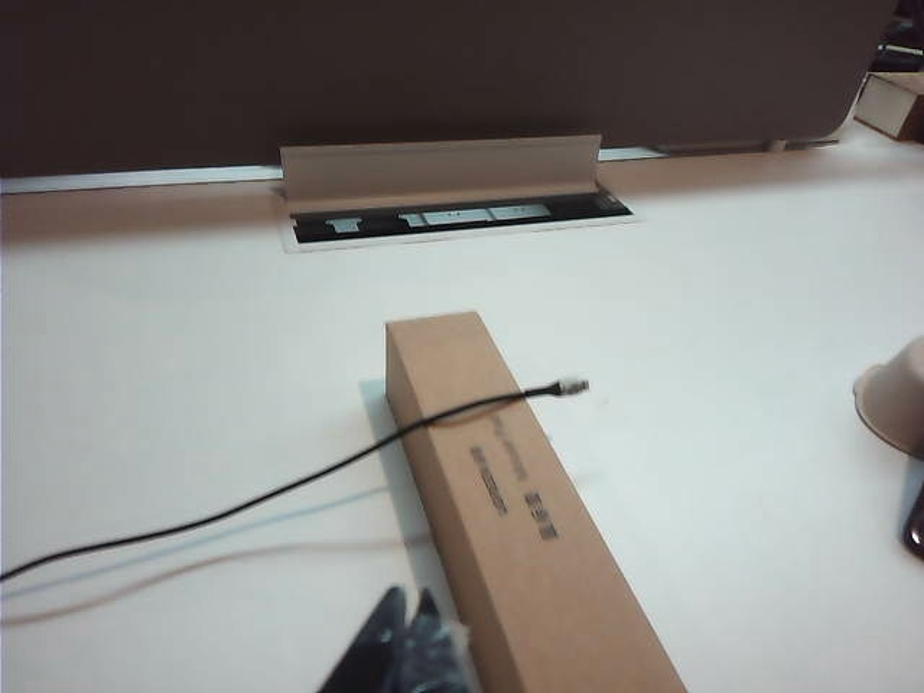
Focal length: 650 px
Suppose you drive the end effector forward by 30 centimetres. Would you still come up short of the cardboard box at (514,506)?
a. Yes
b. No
b. No
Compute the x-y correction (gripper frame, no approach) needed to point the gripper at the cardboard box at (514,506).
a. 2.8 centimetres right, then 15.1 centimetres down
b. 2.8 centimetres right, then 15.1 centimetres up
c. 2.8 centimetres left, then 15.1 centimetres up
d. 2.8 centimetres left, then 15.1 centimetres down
a. 2.8 centimetres right, then 15.1 centimetres down
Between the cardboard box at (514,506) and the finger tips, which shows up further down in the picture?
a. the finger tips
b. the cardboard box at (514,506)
a. the finger tips
